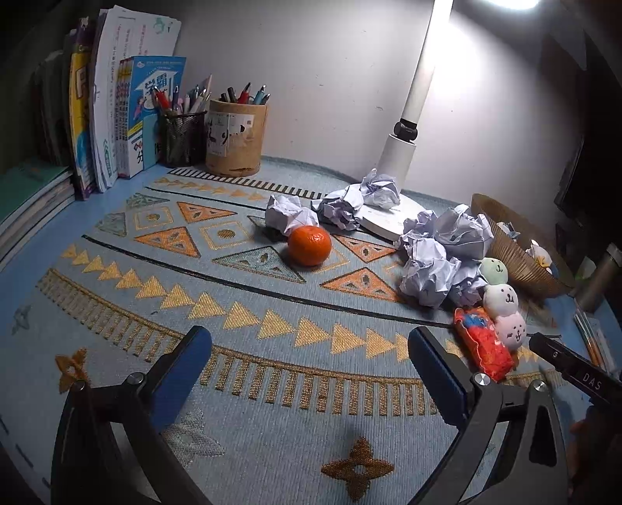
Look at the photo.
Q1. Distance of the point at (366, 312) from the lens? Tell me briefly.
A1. Roughly 19.6 cm from the viewpoint.

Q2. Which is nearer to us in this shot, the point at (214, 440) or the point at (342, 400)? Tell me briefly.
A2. The point at (214, 440) is closest.

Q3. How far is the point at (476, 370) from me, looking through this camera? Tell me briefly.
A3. 15.9 cm or so.

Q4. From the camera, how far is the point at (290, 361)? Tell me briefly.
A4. Maybe 15.0 cm.

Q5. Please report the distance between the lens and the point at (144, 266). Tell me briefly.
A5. That's 18.1 cm.

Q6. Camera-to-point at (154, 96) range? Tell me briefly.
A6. 27.0 cm.

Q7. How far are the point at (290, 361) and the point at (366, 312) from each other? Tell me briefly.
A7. Around 8.0 cm.

